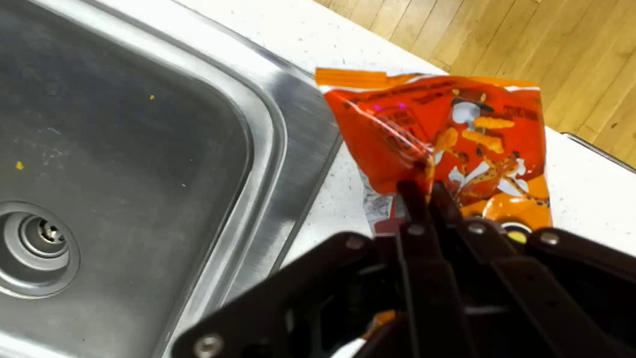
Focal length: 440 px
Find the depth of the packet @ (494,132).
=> about 16.8 cm
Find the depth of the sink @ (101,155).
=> about 44.7 cm
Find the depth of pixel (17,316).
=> about 52.0 cm
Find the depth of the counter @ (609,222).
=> about 33.2 cm
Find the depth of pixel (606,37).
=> about 113.8 cm
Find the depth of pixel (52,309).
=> about 51.6 cm
